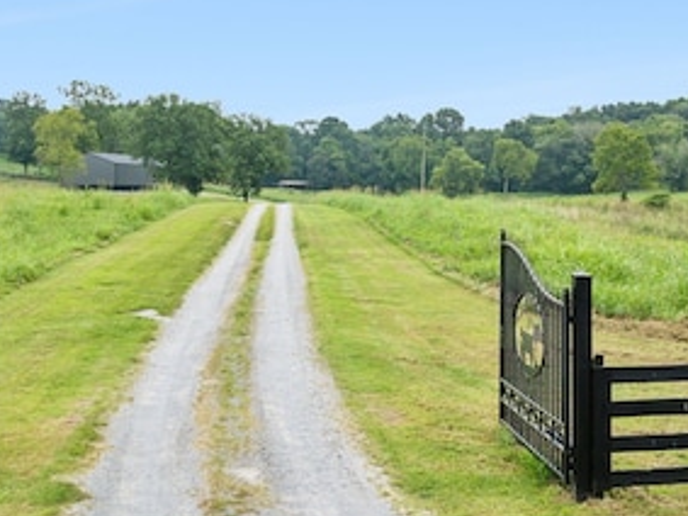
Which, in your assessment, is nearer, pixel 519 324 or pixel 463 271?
pixel 519 324

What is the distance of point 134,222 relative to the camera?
4200 centimetres

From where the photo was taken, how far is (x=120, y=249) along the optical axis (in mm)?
31572

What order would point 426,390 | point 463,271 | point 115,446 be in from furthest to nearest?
1. point 463,271
2. point 426,390
3. point 115,446

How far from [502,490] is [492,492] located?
0.13 m

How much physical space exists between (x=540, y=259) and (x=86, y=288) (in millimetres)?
12010

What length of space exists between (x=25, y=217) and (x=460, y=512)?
3074 cm

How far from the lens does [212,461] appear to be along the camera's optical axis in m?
10.4

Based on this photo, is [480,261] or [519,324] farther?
[480,261]

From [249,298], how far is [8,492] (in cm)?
1367

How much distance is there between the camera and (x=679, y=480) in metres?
9.26

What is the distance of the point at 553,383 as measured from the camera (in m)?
9.81

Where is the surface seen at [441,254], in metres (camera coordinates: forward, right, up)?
(32.62, 3.25, 0.14)

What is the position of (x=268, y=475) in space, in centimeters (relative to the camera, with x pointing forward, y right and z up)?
(991, -76, -218)

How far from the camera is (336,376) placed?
579 inches

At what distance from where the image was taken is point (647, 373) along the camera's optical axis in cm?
914

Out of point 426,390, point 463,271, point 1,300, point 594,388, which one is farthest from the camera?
point 463,271

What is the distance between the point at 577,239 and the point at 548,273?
5.27 metres

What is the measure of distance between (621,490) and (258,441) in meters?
3.97

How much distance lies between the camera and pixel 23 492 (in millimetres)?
9268

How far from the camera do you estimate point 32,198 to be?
4434 cm

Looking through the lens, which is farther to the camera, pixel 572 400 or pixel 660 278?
pixel 660 278

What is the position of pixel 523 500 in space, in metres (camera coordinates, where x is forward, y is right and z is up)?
(9.18, 1.66, -2.23)
